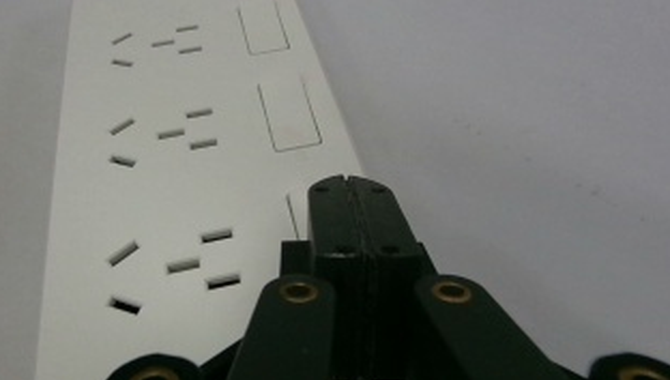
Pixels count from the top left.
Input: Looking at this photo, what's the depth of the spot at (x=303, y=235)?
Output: approx. 10.3 cm
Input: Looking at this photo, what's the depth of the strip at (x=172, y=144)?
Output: approx. 13.0 cm
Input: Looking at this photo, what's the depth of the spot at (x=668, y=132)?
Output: approx. 17.1 cm
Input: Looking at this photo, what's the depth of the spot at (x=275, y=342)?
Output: approx. 6.2 cm
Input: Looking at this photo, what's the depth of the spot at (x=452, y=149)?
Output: approx. 16.4 cm
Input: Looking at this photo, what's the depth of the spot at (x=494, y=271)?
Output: approx. 13.7 cm
